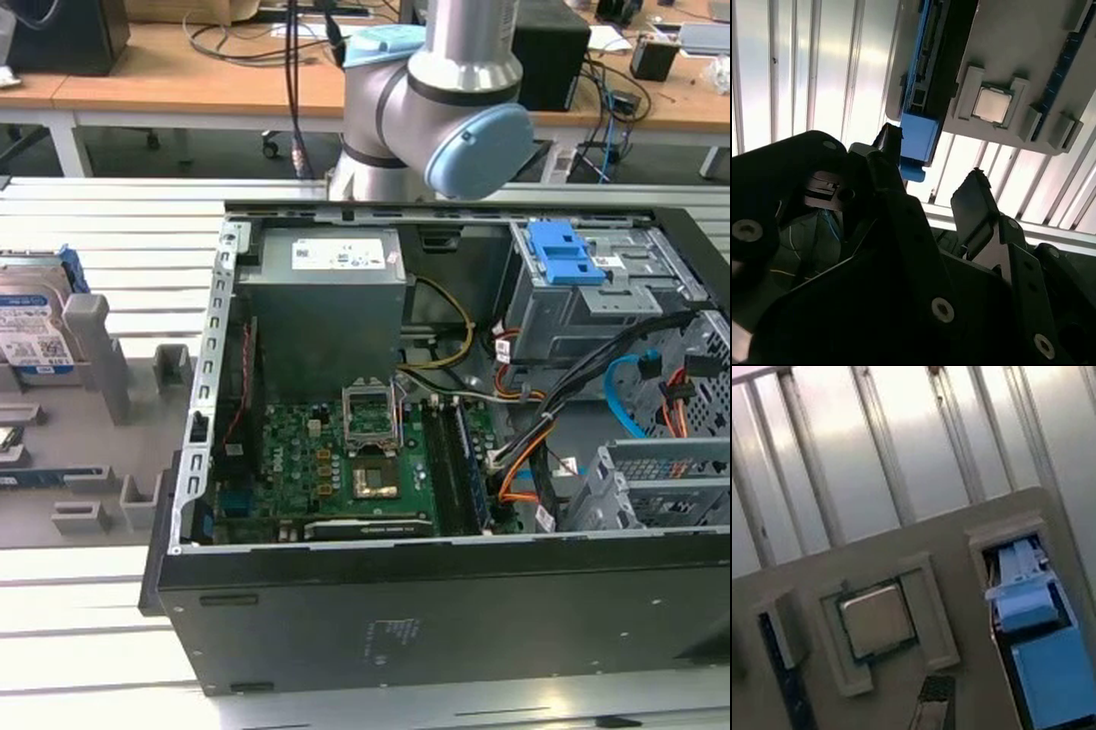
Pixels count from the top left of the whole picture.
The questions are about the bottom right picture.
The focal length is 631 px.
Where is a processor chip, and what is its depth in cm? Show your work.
Pixel: (880, 621)
Endpoints: (867, 591), (887, 651)
Size in pixels = √((887 - 867)² + (651 - 591)²) = 63 px
Real size ≈ 3.3 cm
Depth = focal length · real size / size in pixels = 631 · 3.3 / 63 = 33.1 cm
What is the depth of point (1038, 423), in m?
0.34
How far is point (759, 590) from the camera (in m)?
0.33
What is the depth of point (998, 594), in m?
0.20
